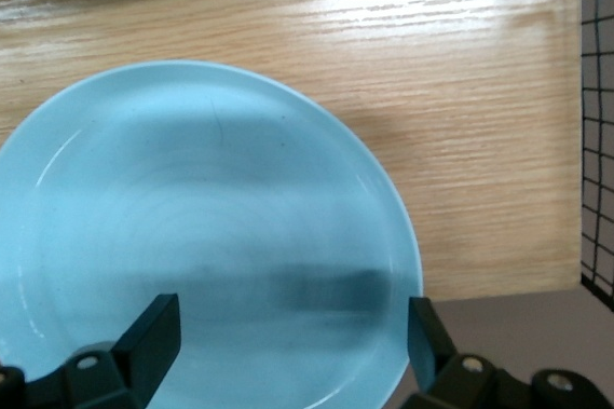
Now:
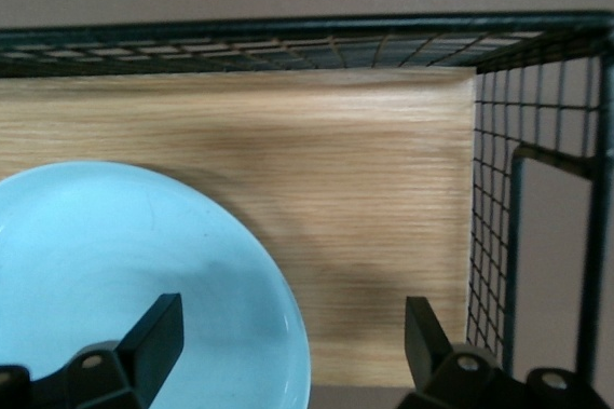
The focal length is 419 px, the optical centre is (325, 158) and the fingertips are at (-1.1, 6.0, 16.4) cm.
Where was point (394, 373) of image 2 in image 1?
[503, 280]
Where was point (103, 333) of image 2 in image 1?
[177, 272]
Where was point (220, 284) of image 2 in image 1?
[306, 207]
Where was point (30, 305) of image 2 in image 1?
[93, 249]
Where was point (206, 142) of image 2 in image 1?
[274, 38]
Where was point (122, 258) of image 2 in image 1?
[190, 183]
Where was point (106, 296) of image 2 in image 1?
[176, 229]
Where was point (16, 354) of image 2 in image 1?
[85, 304]
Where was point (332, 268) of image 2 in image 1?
[427, 167]
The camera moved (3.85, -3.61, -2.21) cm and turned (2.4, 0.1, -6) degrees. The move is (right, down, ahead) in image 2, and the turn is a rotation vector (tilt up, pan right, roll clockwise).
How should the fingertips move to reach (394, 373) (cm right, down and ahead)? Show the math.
In image 1: (503, 280)
Lens distortion: small
With the camera's turn undone = (503, 280) rotated by (-2.4, -0.1, 6) degrees = (490, 317)
Parallax in x = 490 − 394 = 96 px
Pixels from centre = 490 − 325 = 165 px
Depth = (focal length × move right − pixels from centre × move ahead) / parallax = (419 × 3.85 − 165 × (-2.21)) / 96 = (1613.15 − (-364.65)) / 96 = 1977.8 / 96 = 20.6 cm
Right of the camera = (x − centre x) × depth / focal length = (394 − 325) × 20.6 / 419 = 3.4 cm
Down from the camera = (y − centre y) × depth / focal length = (373 − 158) × 20.6 / 419 = 10.6 cm
Offset = (right, down, depth) − fingertips = (3.4, 10.6, 20.6) − (-1.1, 6.0, 16.4) = (4.5, 4.6, 4.2) cm
Between the fingers? no
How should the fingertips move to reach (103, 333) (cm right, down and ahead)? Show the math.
In image 1: (177, 272)
Lens distortion: small
With the camera's turn undone = (177, 272) rotated by (-2.4, -0.1, 6) degrees = (162, 275)
Parallax in x = 162 − 103 = 59 px
Pixels from centre = 162 − 325 = -163 px
Depth = (focal length × move right − pixels from centre × move ahead) / parallax = (419 × 3.85 − (-163) × (-2.21)) / 59 = (1613.15 − 360.23) / 59 = 1252.92 / 59 = 21.2 cm
Right of the camera ≈ -11.4 cm
Down from the camera ≈ 9.0 cm
Offset = (right, down, depth) − fingertips = (-11.4, 9.0, 21.2) − (-1.1, 6.0, 16.4) = (-10.3, 3.0, 4.8) cm
Between the fingers? no
